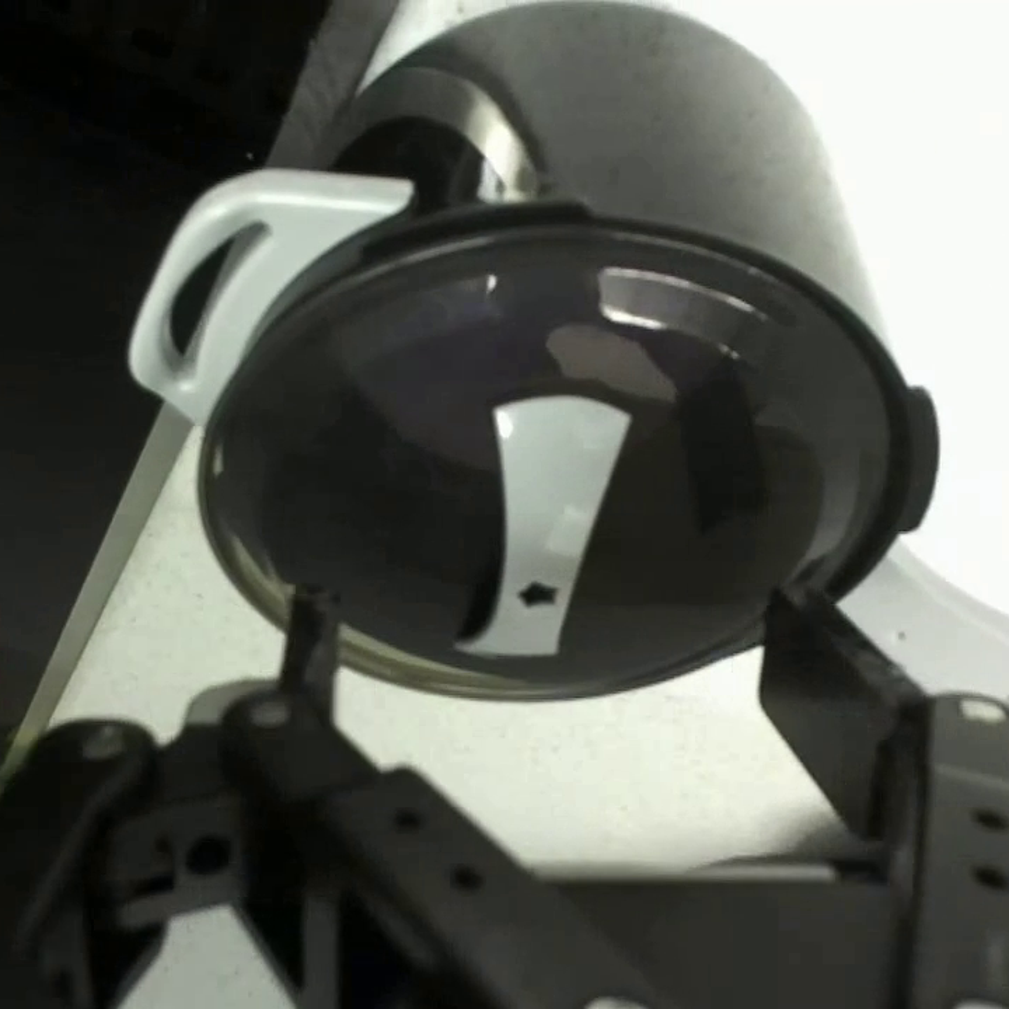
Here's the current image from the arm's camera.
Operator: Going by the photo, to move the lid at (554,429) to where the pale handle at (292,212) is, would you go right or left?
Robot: Left
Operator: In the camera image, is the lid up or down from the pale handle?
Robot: Down
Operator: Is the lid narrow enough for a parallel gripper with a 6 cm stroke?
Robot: No
